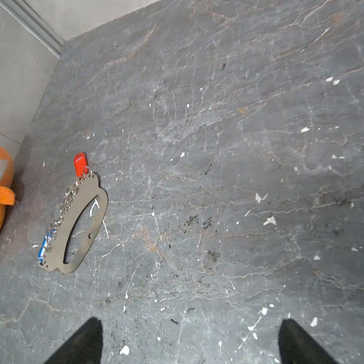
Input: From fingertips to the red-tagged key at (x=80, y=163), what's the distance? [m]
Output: Approximately 0.363 metres.
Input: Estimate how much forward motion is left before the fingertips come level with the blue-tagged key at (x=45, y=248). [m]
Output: Approximately 0.234 metres.
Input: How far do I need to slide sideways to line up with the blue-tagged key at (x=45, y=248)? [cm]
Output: Left: 23.4 centimetres.
